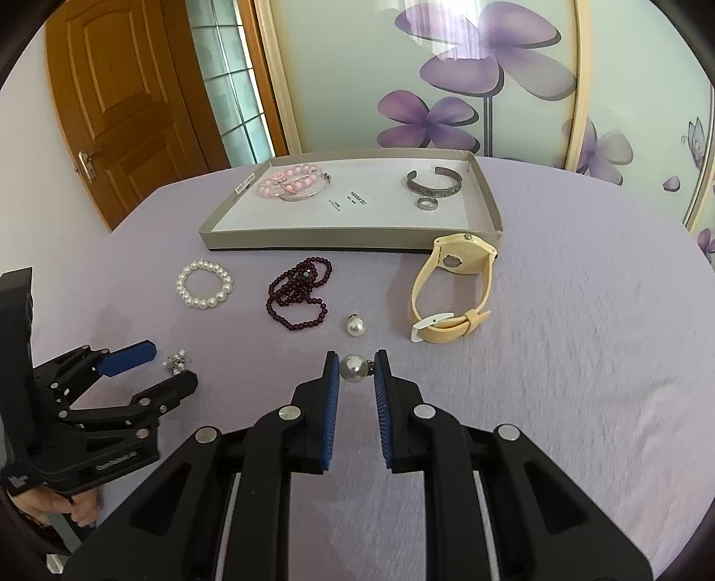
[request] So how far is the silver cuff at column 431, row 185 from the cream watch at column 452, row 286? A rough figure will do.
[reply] Looks like 159 millimeters.
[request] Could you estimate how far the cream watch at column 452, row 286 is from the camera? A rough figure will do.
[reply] I'd estimate 202 millimeters.
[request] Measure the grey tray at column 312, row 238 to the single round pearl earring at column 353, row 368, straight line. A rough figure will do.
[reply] Roughly 145 millimeters in a straight line.
